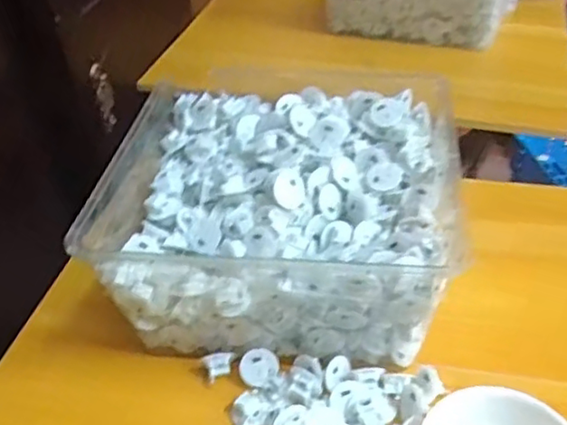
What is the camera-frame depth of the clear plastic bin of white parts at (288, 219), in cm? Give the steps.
Opposite edges: (64, 237), (463, 237)
True size across the view ≈ 38.2 cm
Apparent size = 463 − 64 = 399 px
Focal length ≈ 620 px
Distance = focal length × true size / apparent size = 620 × 38.2 / 399 = 59.4 cm
